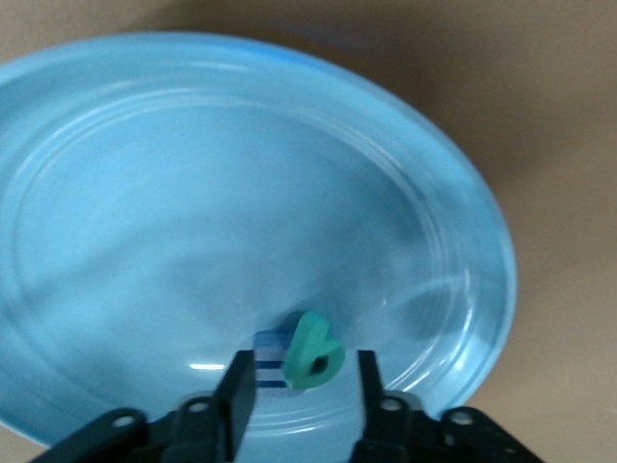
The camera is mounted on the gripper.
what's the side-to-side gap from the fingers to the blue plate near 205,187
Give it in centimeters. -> 2.9 cm left.
